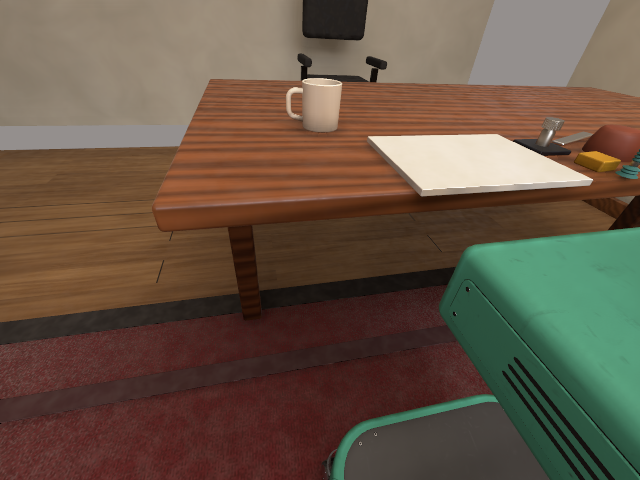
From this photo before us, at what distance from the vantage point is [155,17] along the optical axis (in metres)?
2.467

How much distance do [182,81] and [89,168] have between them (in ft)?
4.167

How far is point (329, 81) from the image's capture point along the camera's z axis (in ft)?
2.121

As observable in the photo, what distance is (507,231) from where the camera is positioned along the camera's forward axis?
1.730m

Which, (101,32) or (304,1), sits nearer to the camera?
(304,1)

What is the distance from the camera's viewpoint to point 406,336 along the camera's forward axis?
3.505 feet

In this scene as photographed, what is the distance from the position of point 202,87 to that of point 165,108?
43.3 cm

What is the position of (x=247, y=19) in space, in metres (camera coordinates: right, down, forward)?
(-0.656, -1.995, 2.606)

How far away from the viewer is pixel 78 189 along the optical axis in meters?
1.855

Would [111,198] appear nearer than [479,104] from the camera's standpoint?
No

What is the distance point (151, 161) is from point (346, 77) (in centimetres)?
176.3

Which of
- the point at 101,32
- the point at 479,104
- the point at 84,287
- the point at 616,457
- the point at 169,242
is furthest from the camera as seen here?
the point at 101,32

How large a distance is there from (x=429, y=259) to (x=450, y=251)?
15.5 cm

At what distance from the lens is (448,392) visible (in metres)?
0.921

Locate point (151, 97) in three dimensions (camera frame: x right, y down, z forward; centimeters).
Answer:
(-164.3, -139.0, 280.9)

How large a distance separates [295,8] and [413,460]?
330.6cm

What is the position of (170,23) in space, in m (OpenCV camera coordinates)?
(-1.303, -1.888, 2.511)

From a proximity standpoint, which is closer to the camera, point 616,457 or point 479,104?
point 616,457

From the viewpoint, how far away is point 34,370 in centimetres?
90.7

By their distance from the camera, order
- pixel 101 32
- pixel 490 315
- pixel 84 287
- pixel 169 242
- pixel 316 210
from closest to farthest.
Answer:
1. pixel 490 315
2. pixel 316 210
3. pixel 84 287
4. pixel 169 242
5. pixel 101 32

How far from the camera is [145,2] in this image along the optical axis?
2399 mm

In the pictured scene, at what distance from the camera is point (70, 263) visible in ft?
4.349

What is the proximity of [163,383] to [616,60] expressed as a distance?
3094 mm
